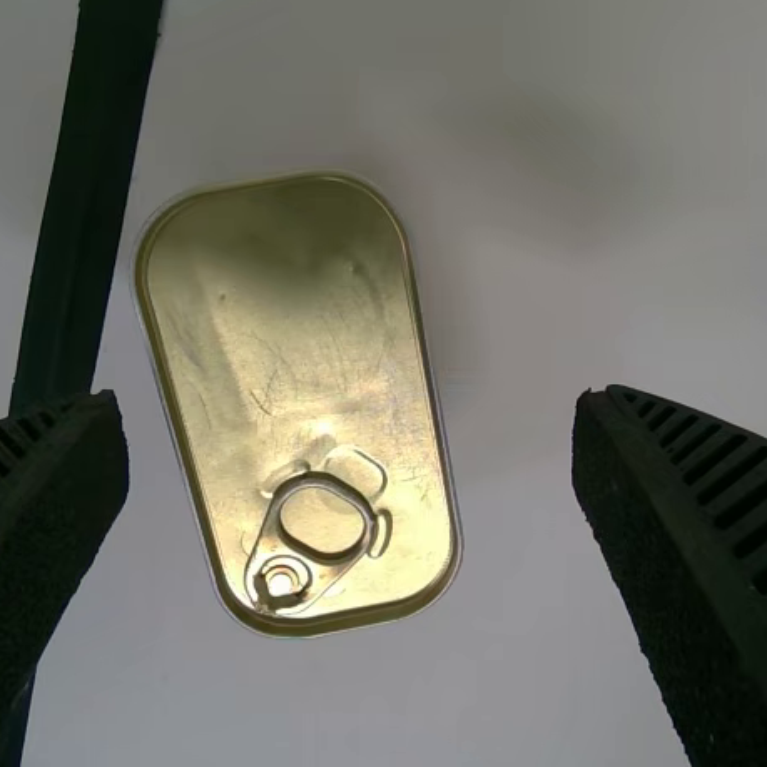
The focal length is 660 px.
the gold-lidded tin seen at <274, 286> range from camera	0.129 metres
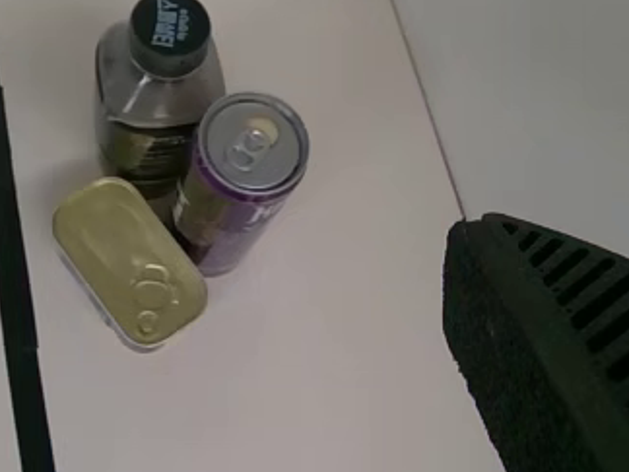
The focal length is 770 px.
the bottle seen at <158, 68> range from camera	0.368 metres
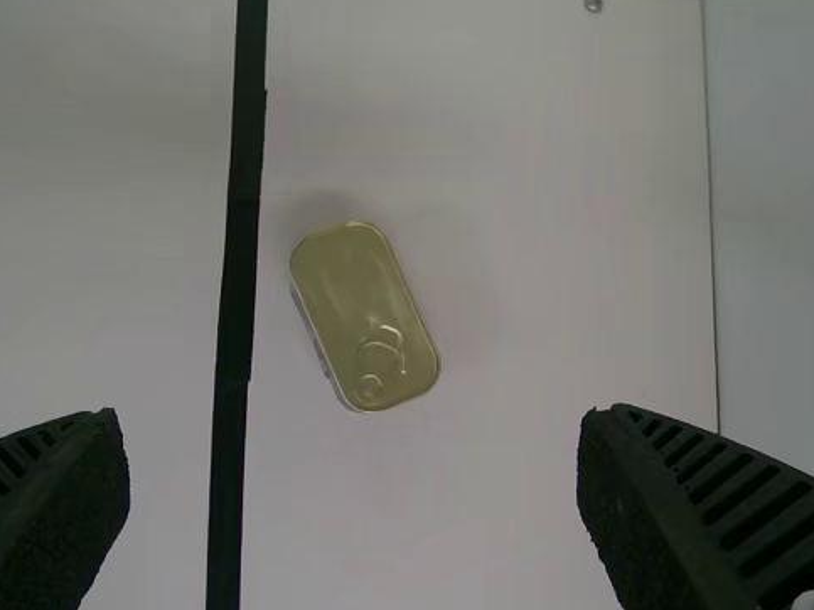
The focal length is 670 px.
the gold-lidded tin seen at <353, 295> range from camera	0.346 metres
